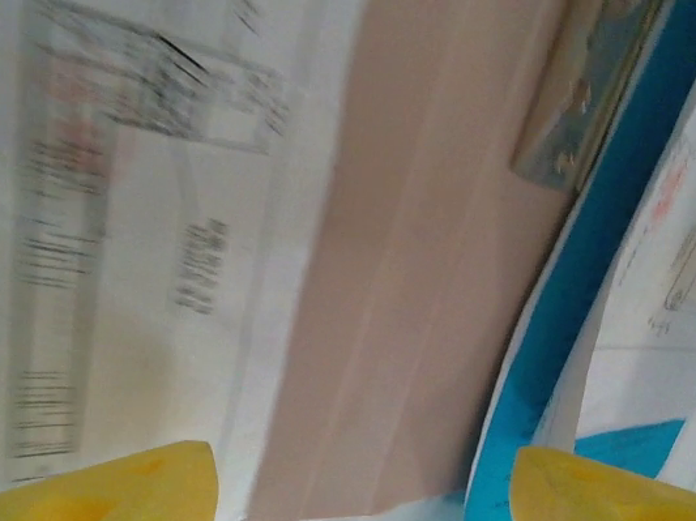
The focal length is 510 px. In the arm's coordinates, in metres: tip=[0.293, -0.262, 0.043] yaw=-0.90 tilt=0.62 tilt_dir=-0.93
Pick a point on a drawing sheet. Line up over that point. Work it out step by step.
Drawing sheet: pixel (140, 144)
Going straight down, the gripper lands at: (288, 384)
Gap right in the picture ≈ -0.021 m
Gap up in the picture ≈ 0.056 m
Picture right, in the arm's axes = (cos(yaw), sin(yaw)) = (cos(-0.90), sin(-0.90)) = (0.622, -0.783)
Picture up, in the arm's axes = (-sin(yaw), cos(yaw)) = (0.783, 0.622)
Move = gap right × picture right + gap up × picture up = -0.021 × (0.622, -0.783) + 0.056 × (0.783, 0.622) = (0.031, 0.051) m
Target = tip + move = (0.293, -0.262) + (0.031, 0.051) = (0.324, -0.211) m
Distance to move = √(0.031² + 0.051²) = 0.060 m
Lined up before the move (within 0.02 m)? 0.060 ≥ 0.02, so no
